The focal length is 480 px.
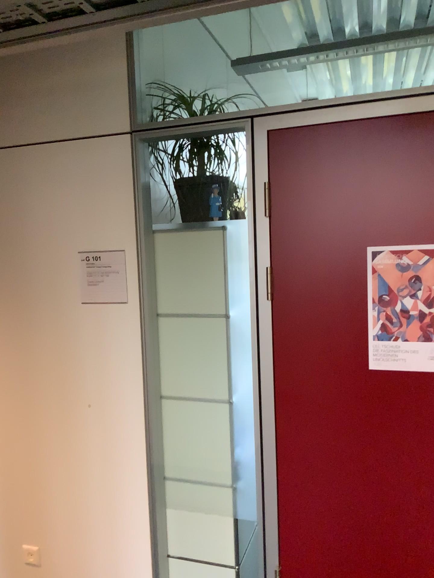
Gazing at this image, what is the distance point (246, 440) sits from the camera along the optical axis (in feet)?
5.99

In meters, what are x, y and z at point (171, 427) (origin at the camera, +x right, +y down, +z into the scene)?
(-0.19, 0.61, 2.02)

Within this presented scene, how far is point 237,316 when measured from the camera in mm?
1836

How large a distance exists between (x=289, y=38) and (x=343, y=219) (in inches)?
113

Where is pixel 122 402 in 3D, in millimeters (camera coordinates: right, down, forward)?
(-384, 487, 1959)

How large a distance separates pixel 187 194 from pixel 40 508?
1.53 m

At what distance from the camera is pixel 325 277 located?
167 centimetres

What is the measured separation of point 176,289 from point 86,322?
400 mm

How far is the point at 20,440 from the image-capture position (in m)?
2.14

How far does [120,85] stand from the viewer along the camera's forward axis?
1.85 metres

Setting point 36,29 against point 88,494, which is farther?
point 88,494

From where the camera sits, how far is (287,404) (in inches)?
69.0

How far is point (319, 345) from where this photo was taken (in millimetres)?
1702

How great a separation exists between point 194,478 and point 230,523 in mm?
228

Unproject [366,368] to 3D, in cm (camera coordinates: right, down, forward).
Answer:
(52, 29, 165)

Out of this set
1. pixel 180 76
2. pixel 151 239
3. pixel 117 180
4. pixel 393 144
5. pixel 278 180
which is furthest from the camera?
pixel 180 76

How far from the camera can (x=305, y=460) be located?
5.73 feet

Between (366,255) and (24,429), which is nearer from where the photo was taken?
(366,255)

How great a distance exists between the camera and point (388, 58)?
2.44 m

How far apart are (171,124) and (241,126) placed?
29cm

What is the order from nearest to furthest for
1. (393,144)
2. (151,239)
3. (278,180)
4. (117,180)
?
(393,144) → (278,180) → (117,180) → (151,239)

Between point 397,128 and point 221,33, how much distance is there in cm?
201

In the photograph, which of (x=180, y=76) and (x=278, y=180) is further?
(x=180, y=76)
